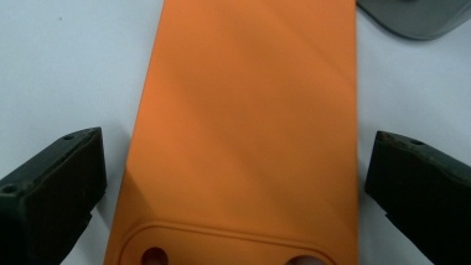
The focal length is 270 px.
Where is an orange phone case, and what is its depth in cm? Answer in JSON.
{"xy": [238, 195], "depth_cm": 8.2}
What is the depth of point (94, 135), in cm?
7.7
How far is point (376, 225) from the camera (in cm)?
9.2
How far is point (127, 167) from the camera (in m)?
0.085
